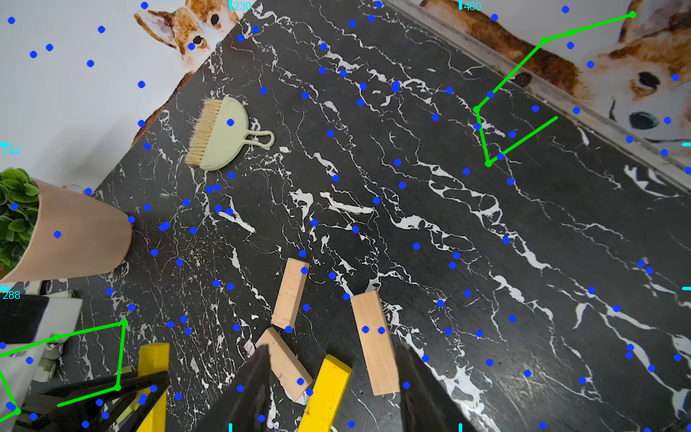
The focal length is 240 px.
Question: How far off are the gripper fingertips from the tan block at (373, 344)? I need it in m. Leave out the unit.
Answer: 0.170

